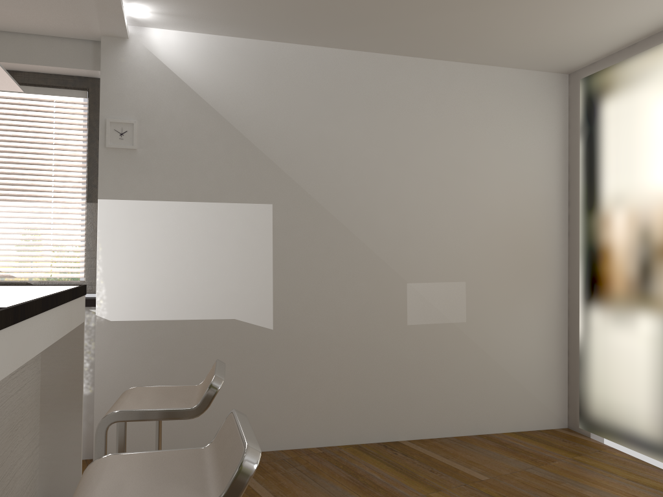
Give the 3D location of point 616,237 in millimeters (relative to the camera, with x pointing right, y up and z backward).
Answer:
(1960, 78, -3954)

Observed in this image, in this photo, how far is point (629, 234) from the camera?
3.84 metres

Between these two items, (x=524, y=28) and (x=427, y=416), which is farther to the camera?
(x=427, y=416)

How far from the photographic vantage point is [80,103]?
383 cm

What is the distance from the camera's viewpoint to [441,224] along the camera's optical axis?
165 inches

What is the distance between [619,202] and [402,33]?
73.5 inches

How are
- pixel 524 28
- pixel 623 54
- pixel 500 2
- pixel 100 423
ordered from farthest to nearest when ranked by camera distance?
pixel 623 54
pixel 524 28
pixel 500 2
pixel 100 423

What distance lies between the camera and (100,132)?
11.7 ft

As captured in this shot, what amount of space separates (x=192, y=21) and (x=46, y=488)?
2.79 m

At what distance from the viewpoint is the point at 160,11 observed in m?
3.42

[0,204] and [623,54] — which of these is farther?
[623,54]

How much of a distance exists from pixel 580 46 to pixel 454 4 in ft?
3.80

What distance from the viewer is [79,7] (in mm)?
3184

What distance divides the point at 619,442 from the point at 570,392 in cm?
57

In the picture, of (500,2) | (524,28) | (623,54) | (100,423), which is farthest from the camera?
(623,54)

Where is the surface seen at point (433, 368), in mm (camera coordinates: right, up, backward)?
(737, -868, -4152)

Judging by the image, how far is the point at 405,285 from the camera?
4.10 metres

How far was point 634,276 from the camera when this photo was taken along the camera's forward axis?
3794 mm

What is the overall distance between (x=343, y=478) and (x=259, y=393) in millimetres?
810

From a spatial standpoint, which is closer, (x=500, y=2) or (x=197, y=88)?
(x=500, y=2)

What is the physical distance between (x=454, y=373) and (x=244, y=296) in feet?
5.38

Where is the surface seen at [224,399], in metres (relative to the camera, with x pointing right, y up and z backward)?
(-0.70, -0.99, -3.75)

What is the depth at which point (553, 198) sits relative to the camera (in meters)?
4.44
